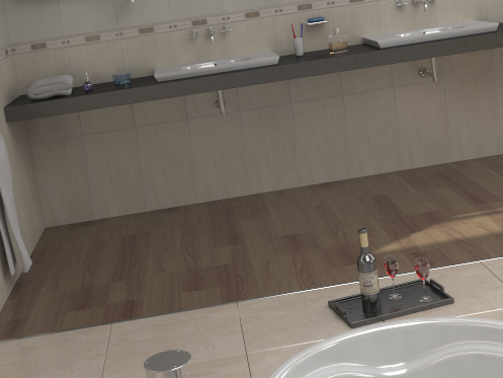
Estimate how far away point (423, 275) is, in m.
3.271
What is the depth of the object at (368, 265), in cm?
326.7
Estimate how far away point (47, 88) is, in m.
4.769
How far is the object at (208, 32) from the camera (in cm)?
499.7
